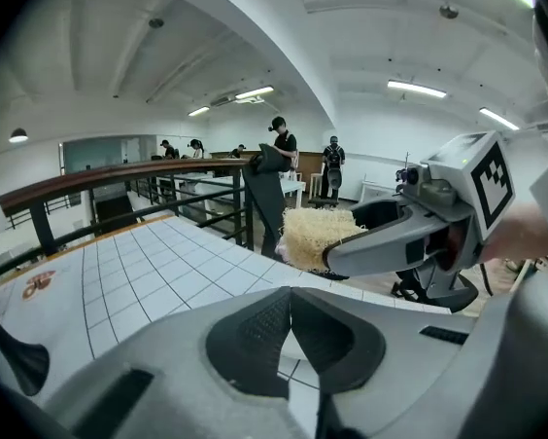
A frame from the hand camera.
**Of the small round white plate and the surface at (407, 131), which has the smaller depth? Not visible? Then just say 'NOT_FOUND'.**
NOT_FOUND

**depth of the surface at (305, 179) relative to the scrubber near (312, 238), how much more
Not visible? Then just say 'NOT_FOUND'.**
Approximately 3.48 m

